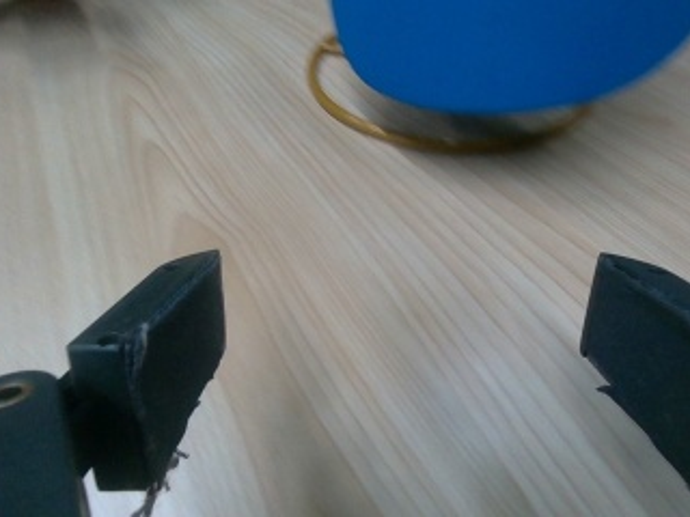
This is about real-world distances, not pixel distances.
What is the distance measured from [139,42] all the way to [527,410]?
31.1 centimetres

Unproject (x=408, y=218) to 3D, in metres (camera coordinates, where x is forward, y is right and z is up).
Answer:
(0.185, 0.025, 0.016)

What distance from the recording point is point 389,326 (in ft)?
0.50

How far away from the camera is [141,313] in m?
0.07

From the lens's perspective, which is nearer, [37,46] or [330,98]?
[330,98]

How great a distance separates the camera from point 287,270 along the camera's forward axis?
170 millimetres

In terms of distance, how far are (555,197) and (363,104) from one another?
10.7 centimetres

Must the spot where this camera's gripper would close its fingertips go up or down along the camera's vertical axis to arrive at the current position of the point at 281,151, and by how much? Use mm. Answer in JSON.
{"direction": "up", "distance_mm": 56}

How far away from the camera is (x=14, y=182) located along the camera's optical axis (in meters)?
0.21

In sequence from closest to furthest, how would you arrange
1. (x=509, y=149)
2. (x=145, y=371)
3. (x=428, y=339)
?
(x=145, y=371) → (x=428, y=339) → (x=509, y=149)

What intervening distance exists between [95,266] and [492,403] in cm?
14.5

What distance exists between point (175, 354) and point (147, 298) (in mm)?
10

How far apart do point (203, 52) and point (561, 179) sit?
22.2 cm

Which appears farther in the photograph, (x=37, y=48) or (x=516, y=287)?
(x=37, y=48)

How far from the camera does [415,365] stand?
5.60 inches

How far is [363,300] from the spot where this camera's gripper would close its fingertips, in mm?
48

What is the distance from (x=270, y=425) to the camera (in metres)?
0.13

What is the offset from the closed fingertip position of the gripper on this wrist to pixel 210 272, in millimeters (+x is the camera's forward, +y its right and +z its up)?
(-23, -37, 4)

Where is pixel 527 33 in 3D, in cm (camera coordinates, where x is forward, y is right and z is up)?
(15.3, 6.1, 7.5)

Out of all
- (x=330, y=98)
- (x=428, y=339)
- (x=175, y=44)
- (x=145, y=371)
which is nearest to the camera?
(x=145, y=371)

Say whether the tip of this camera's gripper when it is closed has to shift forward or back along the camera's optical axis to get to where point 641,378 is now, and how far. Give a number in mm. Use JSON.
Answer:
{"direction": "back", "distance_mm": 33}

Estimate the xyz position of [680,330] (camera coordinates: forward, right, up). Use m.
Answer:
(0.069, 0.051, -0.011)

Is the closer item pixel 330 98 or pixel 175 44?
pixel 330 98

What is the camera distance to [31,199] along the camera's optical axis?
0.20 meters

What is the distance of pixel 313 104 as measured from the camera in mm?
245

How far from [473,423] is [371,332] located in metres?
0.04

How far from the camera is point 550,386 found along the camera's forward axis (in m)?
0.14
